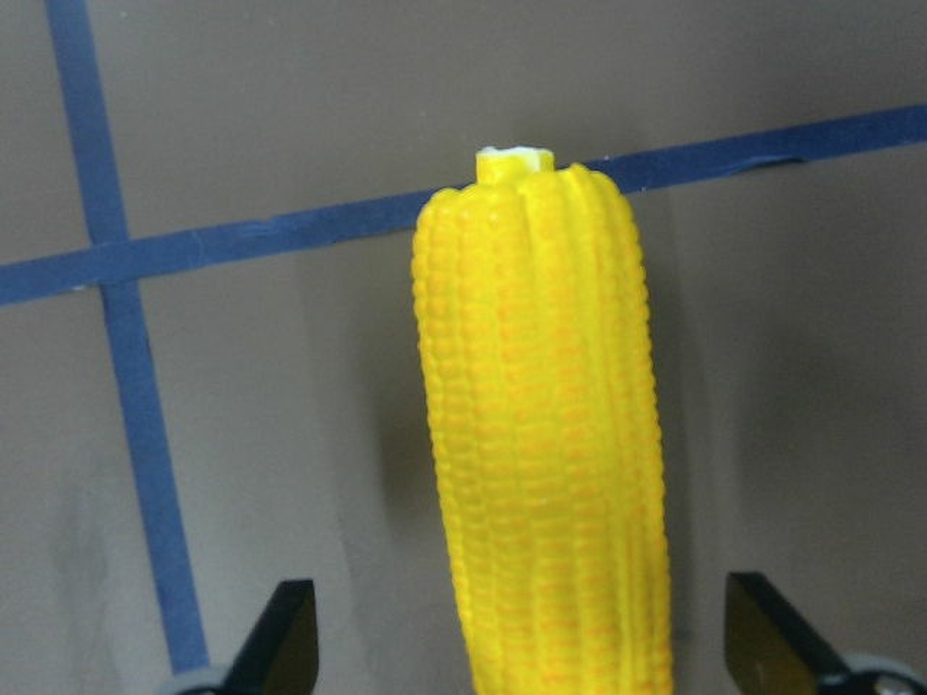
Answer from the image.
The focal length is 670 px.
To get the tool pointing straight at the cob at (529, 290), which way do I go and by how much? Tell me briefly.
Just 0.001 m to the right and 0.072 m up.
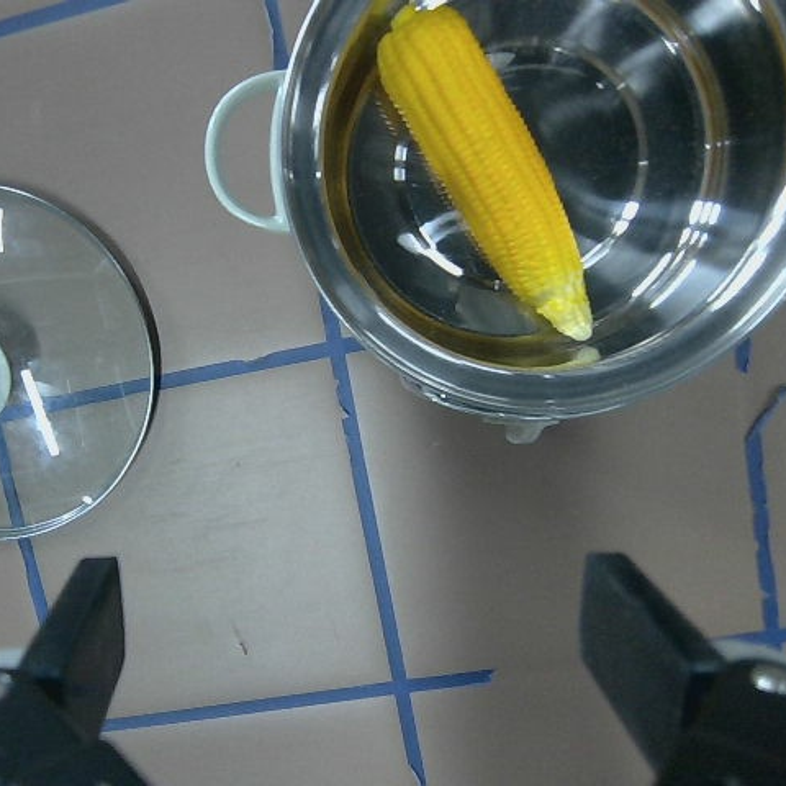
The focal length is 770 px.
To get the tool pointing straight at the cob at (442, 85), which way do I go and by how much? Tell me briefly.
Just 0.053 m to the right and 0.137 m up.
